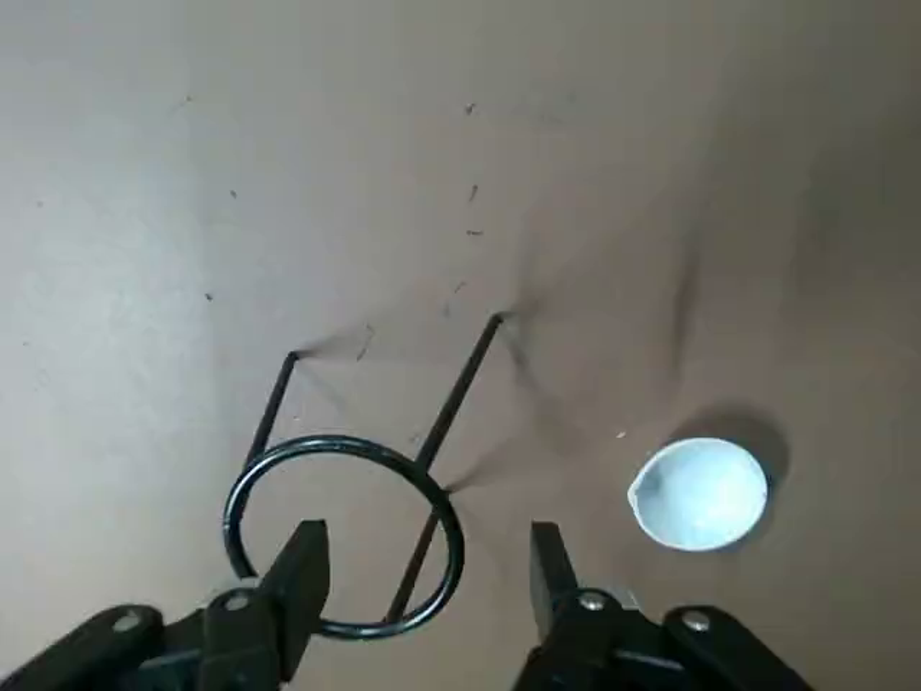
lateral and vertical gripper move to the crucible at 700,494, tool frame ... 5.3 inches right / 1.6 inches down.
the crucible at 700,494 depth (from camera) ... 11.6 inches.
